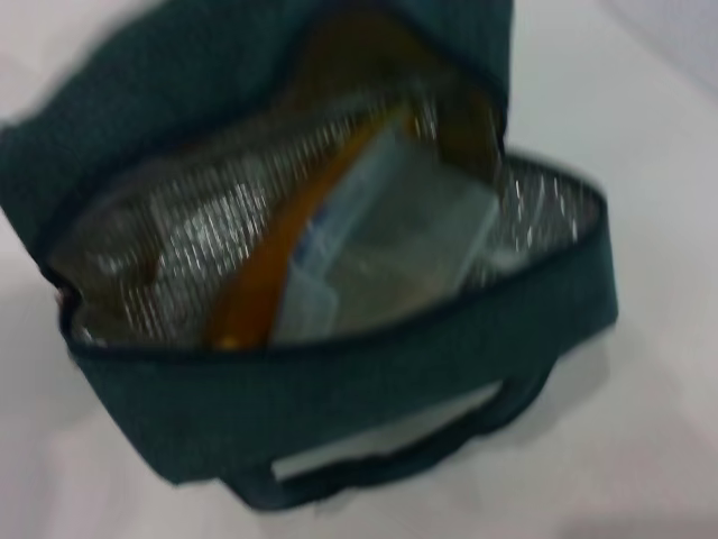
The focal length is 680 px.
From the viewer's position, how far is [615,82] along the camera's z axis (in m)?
0.512

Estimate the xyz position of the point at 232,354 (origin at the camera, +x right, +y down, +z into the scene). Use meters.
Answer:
(-0.044, 0.027, 0.223)

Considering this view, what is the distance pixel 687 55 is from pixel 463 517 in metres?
0.366

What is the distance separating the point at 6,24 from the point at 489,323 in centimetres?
57.2

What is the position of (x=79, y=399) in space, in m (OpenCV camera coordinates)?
(-0.158, 0.071, 0.378)

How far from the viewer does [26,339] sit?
0.399 meters

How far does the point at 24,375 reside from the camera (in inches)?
15.19

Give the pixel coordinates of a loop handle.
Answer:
[393,460]

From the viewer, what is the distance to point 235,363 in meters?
0.223

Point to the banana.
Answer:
(282, 248)

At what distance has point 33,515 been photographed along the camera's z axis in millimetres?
348

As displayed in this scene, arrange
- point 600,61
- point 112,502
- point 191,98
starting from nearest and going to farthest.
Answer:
point 191,98 → point 112,502 → point 600,61

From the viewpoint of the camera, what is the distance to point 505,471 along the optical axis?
0.338 meters

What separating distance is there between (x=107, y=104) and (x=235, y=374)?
3.64 inches

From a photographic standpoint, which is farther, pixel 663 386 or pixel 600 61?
pixel 600 61

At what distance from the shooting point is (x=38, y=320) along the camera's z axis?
1.336ft

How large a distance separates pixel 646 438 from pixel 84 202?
286 mm

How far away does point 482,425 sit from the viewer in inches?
13.38

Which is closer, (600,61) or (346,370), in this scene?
(346,370)

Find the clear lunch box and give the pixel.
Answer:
(393, 240)
